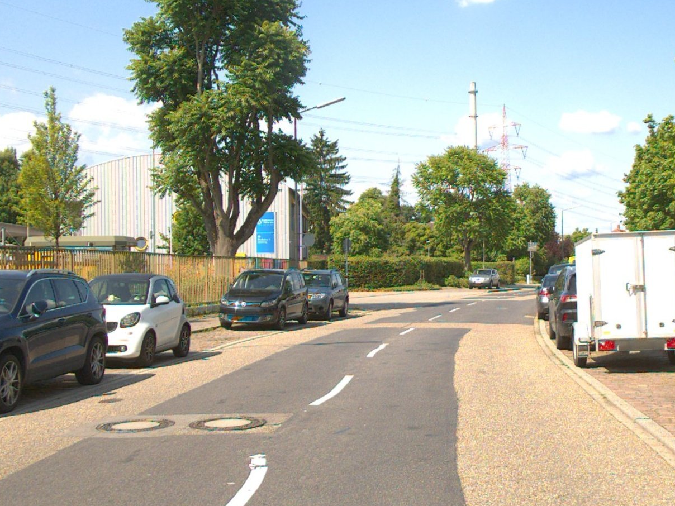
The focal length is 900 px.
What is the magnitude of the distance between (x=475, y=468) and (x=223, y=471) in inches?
75.8

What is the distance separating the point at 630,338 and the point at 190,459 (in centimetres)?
820

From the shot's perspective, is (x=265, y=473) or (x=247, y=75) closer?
(x=265, y=473)

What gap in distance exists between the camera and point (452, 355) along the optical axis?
16.6 metres

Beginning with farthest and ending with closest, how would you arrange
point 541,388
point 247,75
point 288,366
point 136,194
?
1. point 136,194
2. point 247,75
3. point 288,366
4. point 541,388

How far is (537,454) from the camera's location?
298 inches

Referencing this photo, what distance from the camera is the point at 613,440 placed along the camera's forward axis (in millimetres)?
8251

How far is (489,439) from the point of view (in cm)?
822

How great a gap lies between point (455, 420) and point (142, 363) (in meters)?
7.87

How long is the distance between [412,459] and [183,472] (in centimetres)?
180

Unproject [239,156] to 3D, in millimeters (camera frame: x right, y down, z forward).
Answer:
(-3813, -3609, 35933)

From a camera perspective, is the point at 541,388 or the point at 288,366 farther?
the point at 288,366

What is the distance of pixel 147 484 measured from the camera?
669 cm

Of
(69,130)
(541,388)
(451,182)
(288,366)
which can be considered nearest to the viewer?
(541,388)

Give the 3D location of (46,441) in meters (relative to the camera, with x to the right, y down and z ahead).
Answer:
(-2.67, 1.66, 8.54)

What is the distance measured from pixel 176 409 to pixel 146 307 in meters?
5.81

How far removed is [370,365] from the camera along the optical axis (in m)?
14.9

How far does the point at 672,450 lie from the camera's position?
25.9ft

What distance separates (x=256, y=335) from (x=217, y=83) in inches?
582

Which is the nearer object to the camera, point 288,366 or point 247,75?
point 288,366

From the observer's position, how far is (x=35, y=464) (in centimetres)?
757

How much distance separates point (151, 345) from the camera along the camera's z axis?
15.9m

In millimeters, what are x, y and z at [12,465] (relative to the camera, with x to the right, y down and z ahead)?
(-2634, 1649, 7545)
